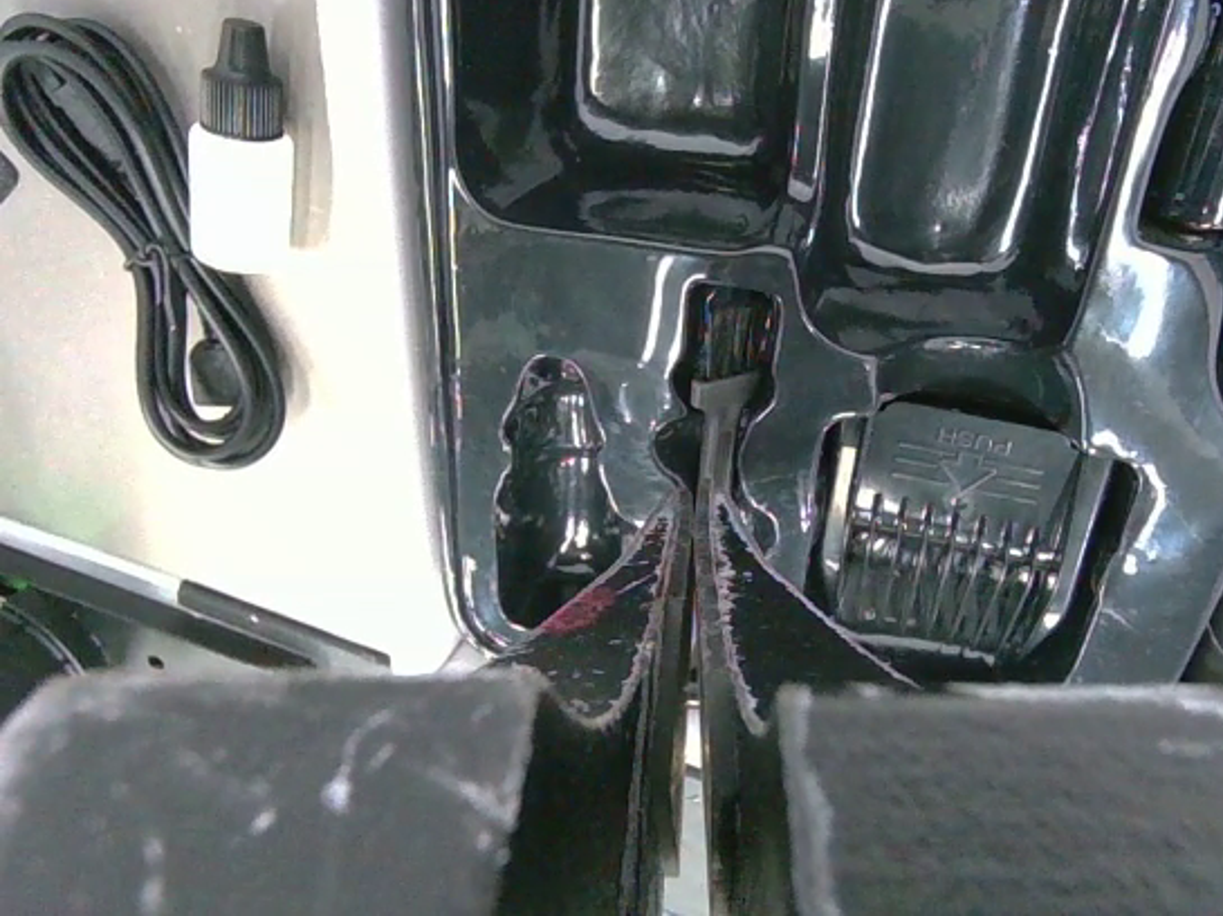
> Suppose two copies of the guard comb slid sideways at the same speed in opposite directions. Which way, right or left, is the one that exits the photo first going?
right
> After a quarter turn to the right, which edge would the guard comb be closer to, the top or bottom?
bottom
